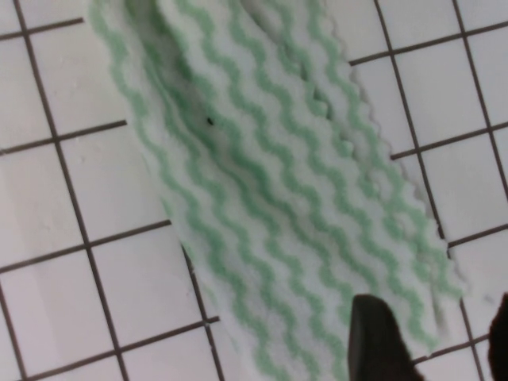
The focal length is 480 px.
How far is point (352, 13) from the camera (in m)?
0.230
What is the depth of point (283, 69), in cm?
22.3
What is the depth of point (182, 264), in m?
0.215
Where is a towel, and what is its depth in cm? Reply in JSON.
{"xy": [270, 174], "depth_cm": 22.0}
